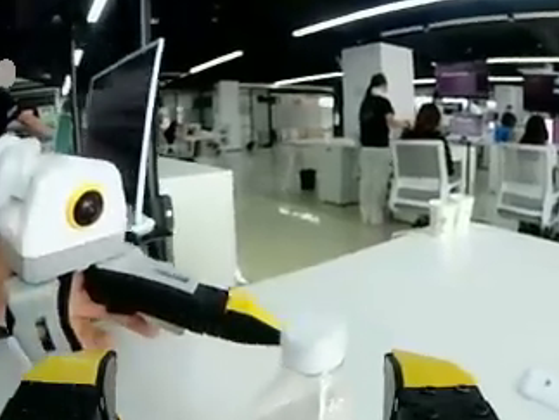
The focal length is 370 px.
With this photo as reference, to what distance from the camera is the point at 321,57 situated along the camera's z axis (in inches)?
218.42

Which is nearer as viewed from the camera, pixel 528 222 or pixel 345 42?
pixel 528 222

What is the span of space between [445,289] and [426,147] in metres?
2.11

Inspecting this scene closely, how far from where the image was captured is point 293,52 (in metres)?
5.38

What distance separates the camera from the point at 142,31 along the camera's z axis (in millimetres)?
525

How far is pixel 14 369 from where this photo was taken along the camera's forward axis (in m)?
0.34

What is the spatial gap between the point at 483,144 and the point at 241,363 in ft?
10.66

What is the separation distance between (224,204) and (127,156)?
5.116ft

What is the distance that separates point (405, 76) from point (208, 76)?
10.142 ft

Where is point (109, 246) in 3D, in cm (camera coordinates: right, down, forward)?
(-10.3, 2.3, 20.5)

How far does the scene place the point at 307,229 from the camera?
353.0cm

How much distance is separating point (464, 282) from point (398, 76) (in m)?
5.38

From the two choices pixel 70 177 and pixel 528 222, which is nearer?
pixel 70 177

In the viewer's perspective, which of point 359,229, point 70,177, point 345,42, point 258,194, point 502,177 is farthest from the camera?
point 345,42

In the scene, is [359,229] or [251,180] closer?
[359,229]

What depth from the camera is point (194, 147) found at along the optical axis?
17.154 feet

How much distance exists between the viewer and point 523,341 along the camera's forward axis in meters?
0.40

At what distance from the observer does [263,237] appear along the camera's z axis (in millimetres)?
3321

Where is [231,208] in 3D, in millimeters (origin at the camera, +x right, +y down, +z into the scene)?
(-273, -9, 2056)

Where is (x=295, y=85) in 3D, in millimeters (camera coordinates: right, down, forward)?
(265, -1929, 5438)

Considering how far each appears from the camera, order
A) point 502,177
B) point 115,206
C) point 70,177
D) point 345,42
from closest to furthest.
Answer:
point 70,177
point 115,206
point 502,177
point 345,42

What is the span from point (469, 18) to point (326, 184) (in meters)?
3.35

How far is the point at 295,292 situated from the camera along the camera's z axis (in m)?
0.59
